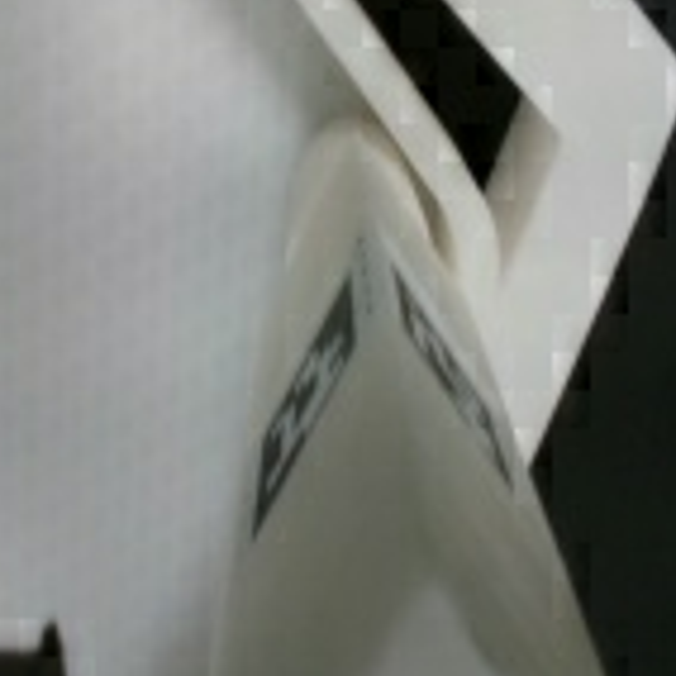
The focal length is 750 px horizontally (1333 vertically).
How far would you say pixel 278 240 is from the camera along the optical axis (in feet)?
0.630

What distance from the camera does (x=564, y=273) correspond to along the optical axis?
6.66 inches

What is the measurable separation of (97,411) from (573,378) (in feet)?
0.422

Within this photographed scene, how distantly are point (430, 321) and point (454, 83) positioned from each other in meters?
0.087

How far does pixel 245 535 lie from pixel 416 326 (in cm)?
2.8

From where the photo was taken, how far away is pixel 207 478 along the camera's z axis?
0.204m

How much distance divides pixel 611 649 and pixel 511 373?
8.1cm

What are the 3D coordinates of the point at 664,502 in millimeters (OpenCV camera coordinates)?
(93, 26, 217)

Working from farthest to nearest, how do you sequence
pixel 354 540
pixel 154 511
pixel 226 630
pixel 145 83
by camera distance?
pixel 154 511 → pixel 145 83 → pixel 226 630 → pixel 354 540

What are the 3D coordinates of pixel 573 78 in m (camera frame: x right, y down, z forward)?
(0.051, -0.031, 0.161)

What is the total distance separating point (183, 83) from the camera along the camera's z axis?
184 mm

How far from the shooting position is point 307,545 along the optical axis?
77mm

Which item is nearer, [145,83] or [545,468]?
[145,83]

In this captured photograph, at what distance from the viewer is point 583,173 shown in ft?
0.542

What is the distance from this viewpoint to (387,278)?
10.2 centimetres

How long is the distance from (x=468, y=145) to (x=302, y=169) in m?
0.043

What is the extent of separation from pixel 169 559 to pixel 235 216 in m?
0.058

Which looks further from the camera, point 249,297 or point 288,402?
point 249,297

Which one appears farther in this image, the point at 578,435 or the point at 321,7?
the point at 578,435

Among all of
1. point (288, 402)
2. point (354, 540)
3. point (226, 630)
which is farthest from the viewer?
point (288, 402)

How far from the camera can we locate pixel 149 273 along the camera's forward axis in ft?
0.631

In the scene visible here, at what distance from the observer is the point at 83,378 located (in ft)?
0.645

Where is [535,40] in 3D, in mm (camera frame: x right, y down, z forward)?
(42, -36, 160)
